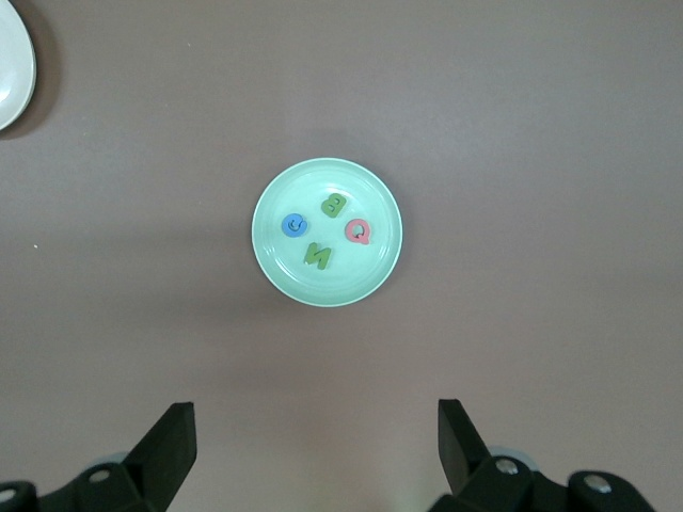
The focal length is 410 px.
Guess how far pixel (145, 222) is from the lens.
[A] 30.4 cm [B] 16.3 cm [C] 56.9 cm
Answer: C
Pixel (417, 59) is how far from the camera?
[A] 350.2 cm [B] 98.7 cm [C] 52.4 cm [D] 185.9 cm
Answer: C
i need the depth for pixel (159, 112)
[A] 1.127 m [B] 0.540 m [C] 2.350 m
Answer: B
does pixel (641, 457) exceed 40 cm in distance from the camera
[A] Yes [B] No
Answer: A
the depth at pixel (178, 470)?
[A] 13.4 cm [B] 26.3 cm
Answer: A
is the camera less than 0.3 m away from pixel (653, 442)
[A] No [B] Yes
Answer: A
